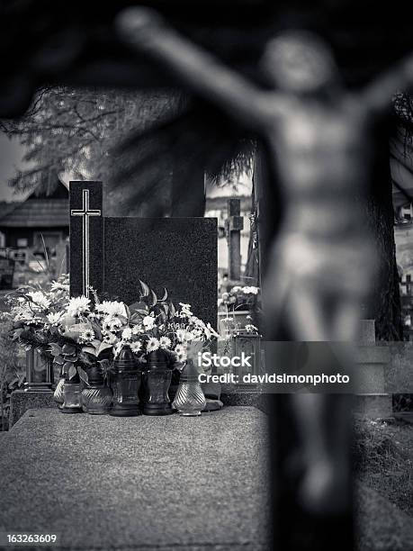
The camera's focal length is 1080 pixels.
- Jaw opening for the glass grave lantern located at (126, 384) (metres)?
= 0.10
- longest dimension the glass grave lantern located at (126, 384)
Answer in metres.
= 0.26
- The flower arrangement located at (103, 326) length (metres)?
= 0.80
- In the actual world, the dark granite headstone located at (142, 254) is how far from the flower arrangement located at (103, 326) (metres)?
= 0.43
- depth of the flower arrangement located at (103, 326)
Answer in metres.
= 4.14
